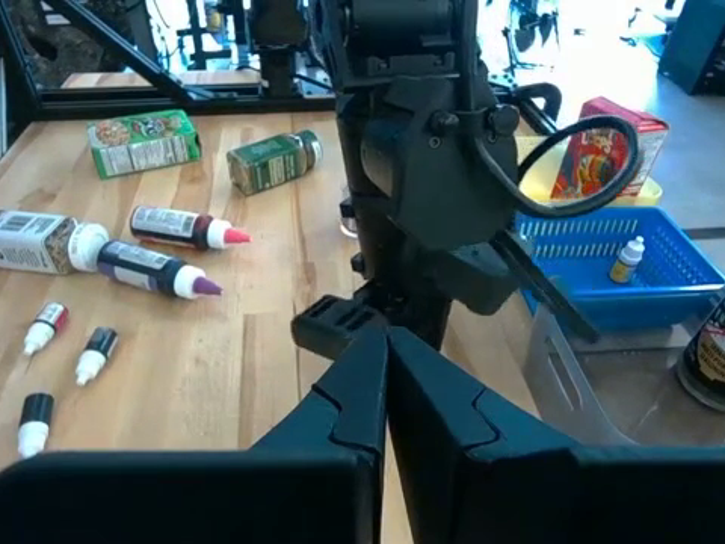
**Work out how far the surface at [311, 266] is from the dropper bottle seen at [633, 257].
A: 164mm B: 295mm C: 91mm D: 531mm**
B

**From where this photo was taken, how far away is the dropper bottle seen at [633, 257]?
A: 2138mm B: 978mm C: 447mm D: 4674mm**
C

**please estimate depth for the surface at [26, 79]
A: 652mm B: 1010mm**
A

